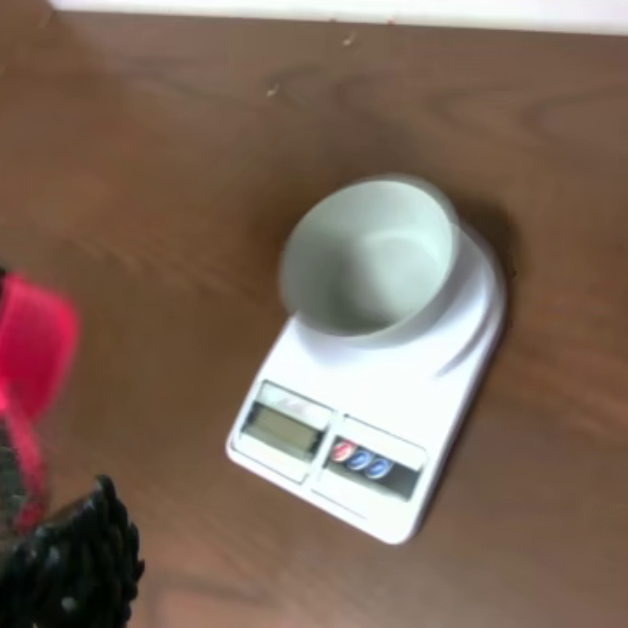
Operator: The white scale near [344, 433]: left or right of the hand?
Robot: left
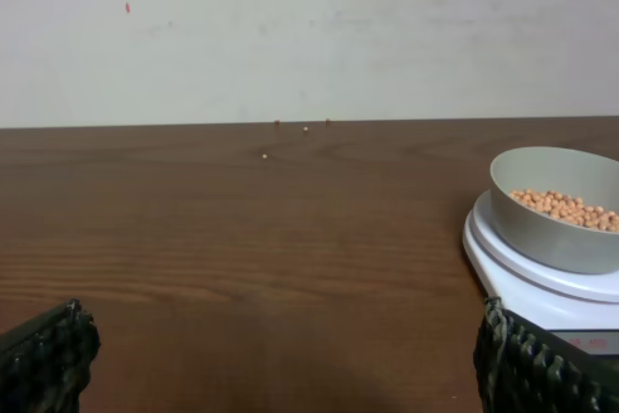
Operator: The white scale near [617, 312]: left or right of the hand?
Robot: right
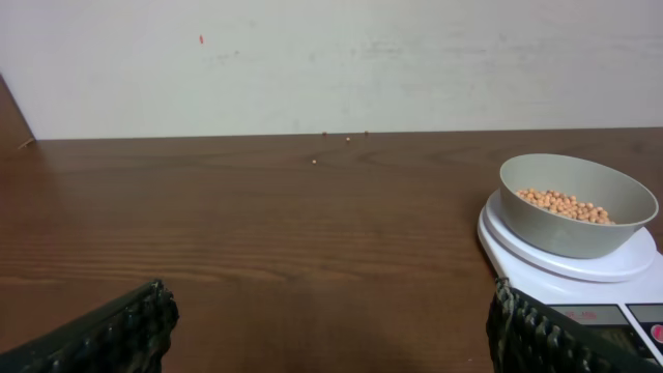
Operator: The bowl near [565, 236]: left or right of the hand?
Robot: right
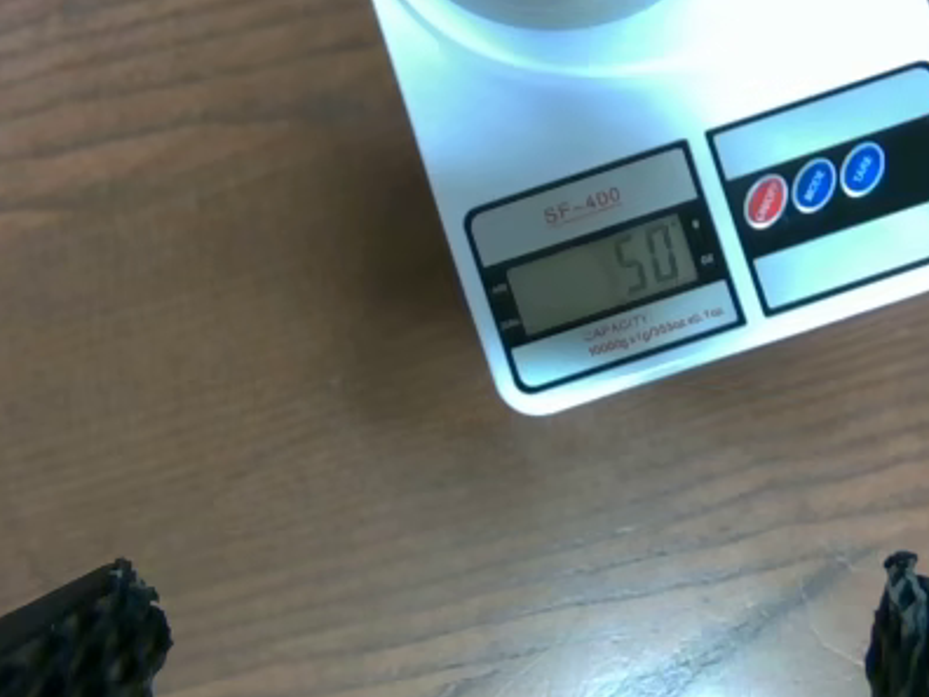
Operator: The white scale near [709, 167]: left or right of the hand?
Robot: right
